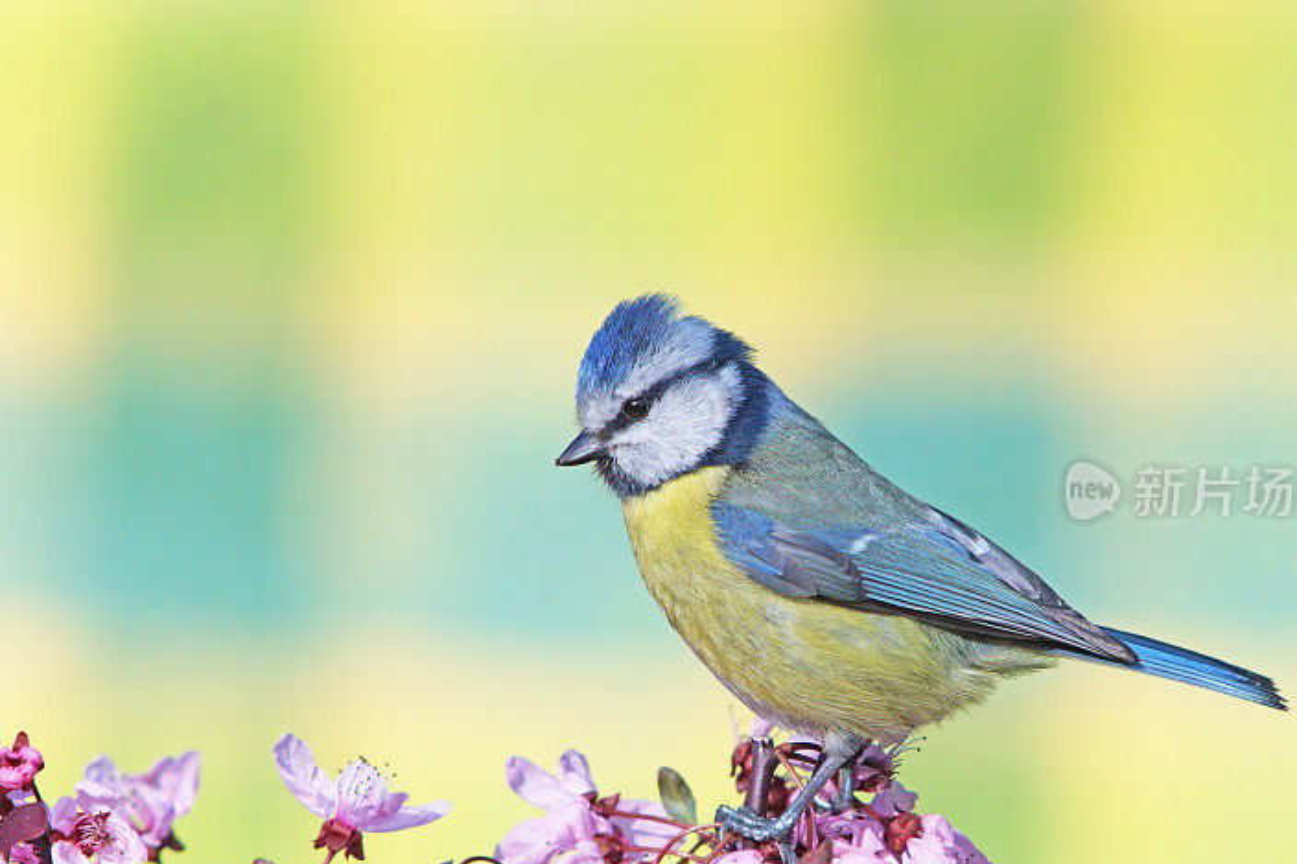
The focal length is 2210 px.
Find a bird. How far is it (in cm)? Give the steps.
Location: (817, 559)
Edge pixels: (579, 393), (1281, 708)
Apparent size = √((1281 − 579)² + (708 − 393)²) = 769 px
True size ≈ 11.0 cm
Depth = focal length × true size / apparent size = 2210 × 11.0 / 769 = 31.6 cm
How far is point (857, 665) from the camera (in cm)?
30.9
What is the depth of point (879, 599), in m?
0.313
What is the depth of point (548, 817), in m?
0.242
